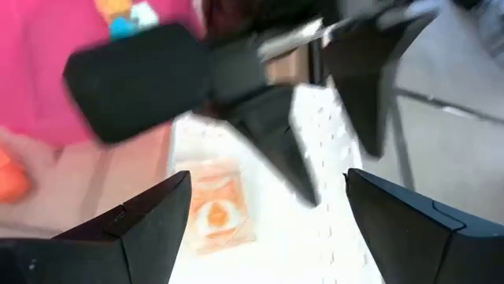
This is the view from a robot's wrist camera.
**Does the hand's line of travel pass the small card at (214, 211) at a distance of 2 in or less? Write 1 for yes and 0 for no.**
0

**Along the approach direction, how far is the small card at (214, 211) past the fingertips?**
Projected onto the approach axis, the distance from the fingertips to the small card at (214, 211) comes to 0.126 m.

